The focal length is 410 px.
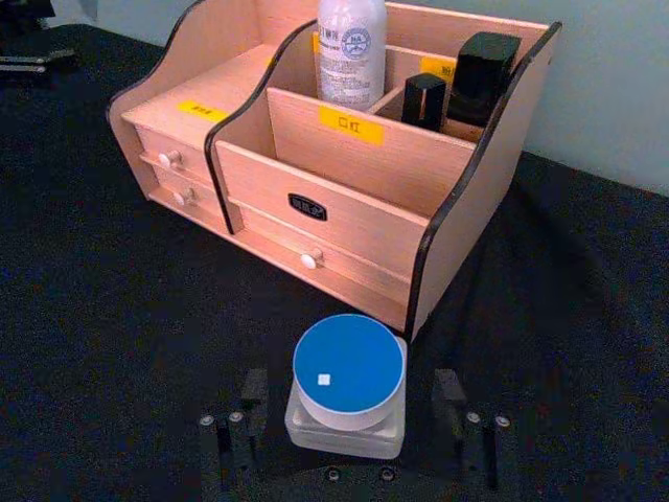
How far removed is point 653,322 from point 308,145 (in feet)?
0.855

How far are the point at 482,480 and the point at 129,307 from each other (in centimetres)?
26.4

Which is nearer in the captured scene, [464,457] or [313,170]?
[464,457]

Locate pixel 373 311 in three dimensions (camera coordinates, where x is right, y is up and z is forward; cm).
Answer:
(2.8, -4.0, 27.6)

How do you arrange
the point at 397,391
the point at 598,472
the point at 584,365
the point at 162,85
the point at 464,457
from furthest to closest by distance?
the point at 162,85, the point at 584,365, the point at 598,472, the point at 397,391, the point at 464,457

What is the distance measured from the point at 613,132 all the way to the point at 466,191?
23.2 centimetres

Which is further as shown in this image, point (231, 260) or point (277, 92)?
point (231, 260)

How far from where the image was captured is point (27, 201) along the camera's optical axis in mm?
392

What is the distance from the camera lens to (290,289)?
11.88 inches

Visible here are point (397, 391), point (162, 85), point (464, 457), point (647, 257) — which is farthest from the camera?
point (162, 85)

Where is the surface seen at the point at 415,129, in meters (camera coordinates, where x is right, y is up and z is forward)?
(0.050, 0.073, 0.246)

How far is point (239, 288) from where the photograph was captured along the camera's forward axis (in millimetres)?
305

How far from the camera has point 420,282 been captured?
0.219 metres

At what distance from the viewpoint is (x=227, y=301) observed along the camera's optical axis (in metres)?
0.297

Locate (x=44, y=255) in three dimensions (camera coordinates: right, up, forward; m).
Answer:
(-0.239, -0.004, 0.339)

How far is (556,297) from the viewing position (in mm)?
279

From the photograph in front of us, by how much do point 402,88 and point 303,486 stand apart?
270 millimetres

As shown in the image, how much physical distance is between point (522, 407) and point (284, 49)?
0.929 ft

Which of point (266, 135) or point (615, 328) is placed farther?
point (266, 135)

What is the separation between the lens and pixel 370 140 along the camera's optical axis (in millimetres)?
270

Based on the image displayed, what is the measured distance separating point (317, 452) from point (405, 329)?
3.43 inches

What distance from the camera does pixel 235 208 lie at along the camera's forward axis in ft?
1.047

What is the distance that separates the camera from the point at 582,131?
0.373 meters
